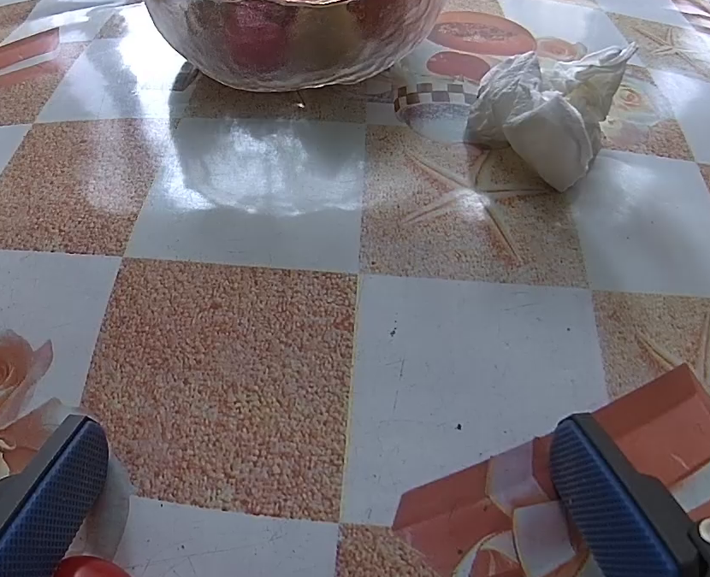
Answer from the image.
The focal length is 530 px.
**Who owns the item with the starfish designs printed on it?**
The photo cannot tell.

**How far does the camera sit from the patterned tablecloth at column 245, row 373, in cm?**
around 12.3cm

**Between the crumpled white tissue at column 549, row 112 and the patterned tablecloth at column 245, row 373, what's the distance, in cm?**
around 10.7cm

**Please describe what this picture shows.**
The picture shows a glossy surface with a checkered pattern of pale and reddish-brown squares decorated with starfish and roses, on which a transparent bowl and a crumpled white item rest, with two blue-padded gripper fingers visible at the lower edges.

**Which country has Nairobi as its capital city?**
Kenya.

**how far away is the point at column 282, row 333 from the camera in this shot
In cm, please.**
around 12.9cm

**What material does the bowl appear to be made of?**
The bowl appears to be made of clear glass or a similar transparent material.

